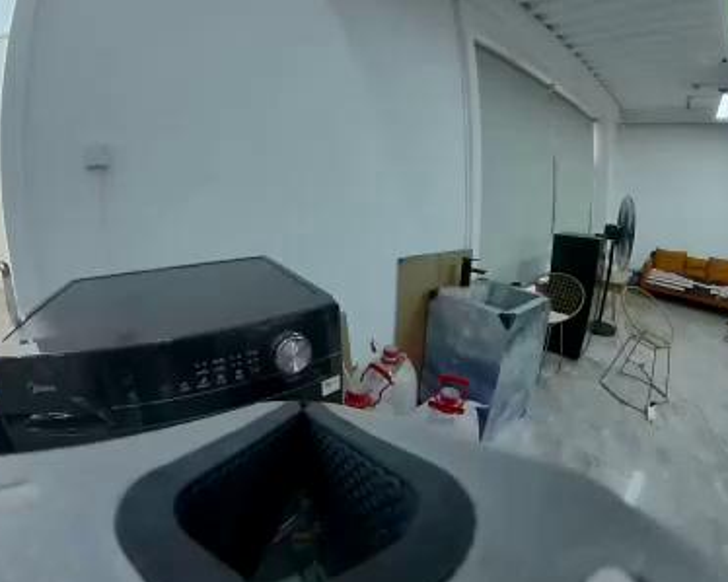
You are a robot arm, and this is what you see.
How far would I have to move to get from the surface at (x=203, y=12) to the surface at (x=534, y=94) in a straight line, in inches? 115.7 inches
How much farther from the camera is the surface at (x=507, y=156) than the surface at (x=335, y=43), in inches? 46.5 inches
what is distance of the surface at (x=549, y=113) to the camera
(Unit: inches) 102.1 inches
